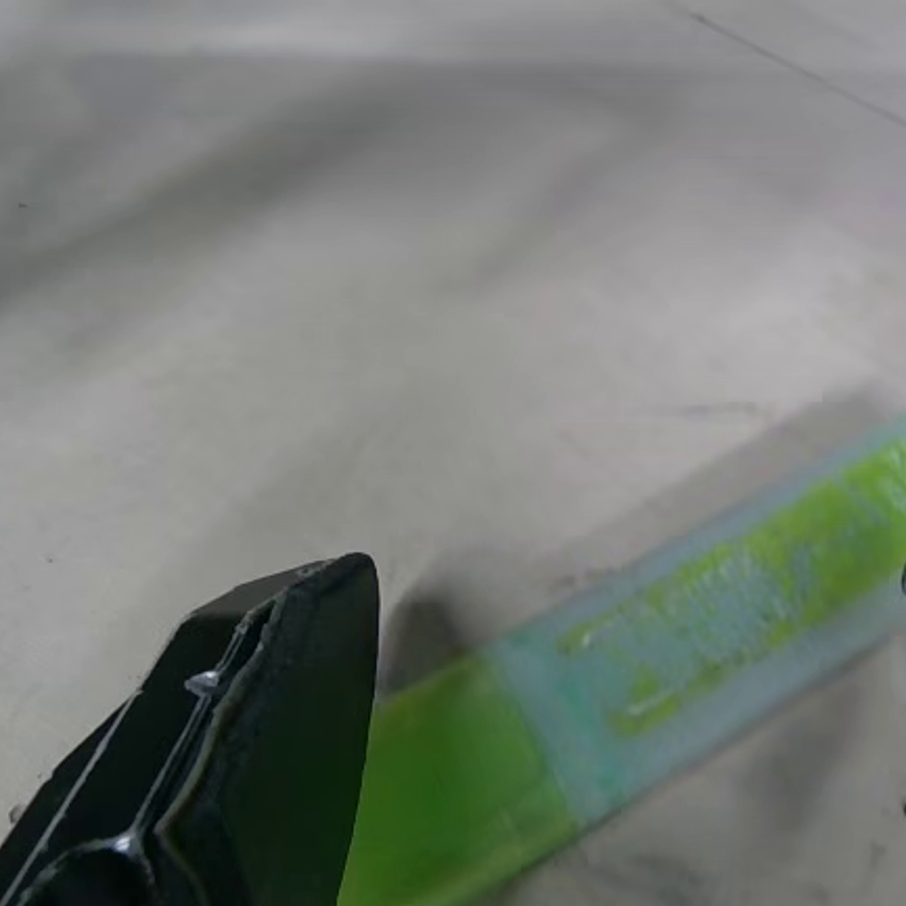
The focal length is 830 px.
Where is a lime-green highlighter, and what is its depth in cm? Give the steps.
Position in the image: (509, 752)
Endpoints: (585, 592), (692, 762)
Apparent size = sqrt((692 - 585)**2 + (762 - 592)**2) = 201 px
Actual size ~ 2.5 cm
Depth = focal length * actual size / apparent size = 830 * 2.5 / 201 = 10.3 cm
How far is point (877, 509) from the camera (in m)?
0.114
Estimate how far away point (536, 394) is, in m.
0.133
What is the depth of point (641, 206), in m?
0.154
